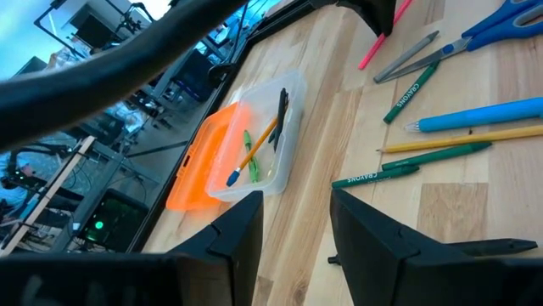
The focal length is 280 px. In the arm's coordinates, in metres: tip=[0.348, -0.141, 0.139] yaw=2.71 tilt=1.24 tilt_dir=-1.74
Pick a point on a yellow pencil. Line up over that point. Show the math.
Yellow pencil: pixel (529, 133)
Where the gripper would land: (417, 305)
Error right in the image ~ 0.119 m
Error up in the image ~ 0.090 m
Image right, in the arm's axes = (cos(yaw), sin(yaw)) = (cos(2.71), sin(2.71)) = (-0.908, 0.418)
Image up, in the arm's axes = (-sin(yaw), cos(yaw)) = (-0.418, -0.908)
Move = error right * image right + error up * image up = 0.119 * (-0.908, 0.418) + 0.090 * (-0.418, -0.908) = (-0.146, -0.032) m
Target = tip + move = (0.348, -0.141) + (-0.146, -0.032) = (0.202, -0.173) m
Distance to move = sqrt((-0.146)**2 + (-0.032)**2) = 0.149 m
Lined up already (within 0.02 m)? 0.149 >= 0.02, so no
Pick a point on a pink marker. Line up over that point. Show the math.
Pink marker: pixel (382, 36)
Where the gripper would land: (417, 305)
Error right in the image ~ 0.080 m, after correcting for the viewing angle (in raw pixels, the point is left of the landing spot)
Error up in the image ~ 0.330 m
Image right, in the arm's axes = (cos(yaw), sin(yaw)) = (cos(2.71), sin(2.71)) = (-0.908, 0.418)
Image up, in the arm's axes = (-sin(yaw), cos(yaw)) = (-0.418, -0.908)
Move = error right * image right + error up * image up = 0.080 * (-0.908, 0.418) + 0.330 * (-0.418, -0.908) = (-0.211, -0.266) m
Target = tip + move = (0.348, -0.141) + (-0.211, -0.266) = (0.137, -0.407) m
Distance to move = sqrt((-0.211)**2 + (-0.266)**2) = 0.340 m
Lined up already (within 0.02 m)? 0.340 >= 0.02, so no
